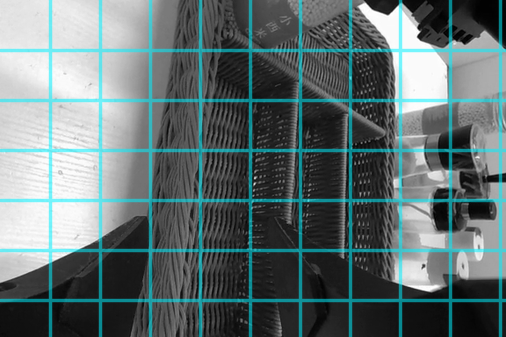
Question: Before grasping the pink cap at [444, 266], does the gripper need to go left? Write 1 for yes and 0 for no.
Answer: 0

